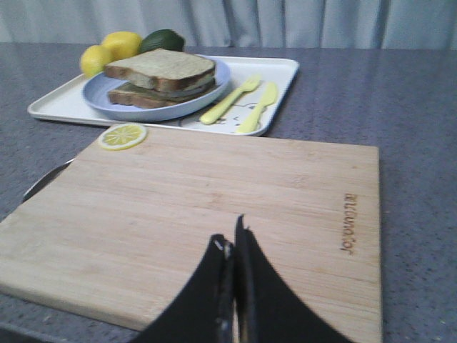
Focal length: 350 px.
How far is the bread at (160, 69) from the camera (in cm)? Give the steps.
Real size: about 14.9 cm
Endpoints: (114, 62), (213, 78)
Size in the image = sqrt((213 - 114)^2 + (78 - 62)^2) = 100 px
Distance = focal length * real size / size in the image = 350 * 14.9 / 100 = 52.1 cm
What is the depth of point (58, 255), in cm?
29.0
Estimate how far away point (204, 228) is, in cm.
30.0
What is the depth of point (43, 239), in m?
0.306
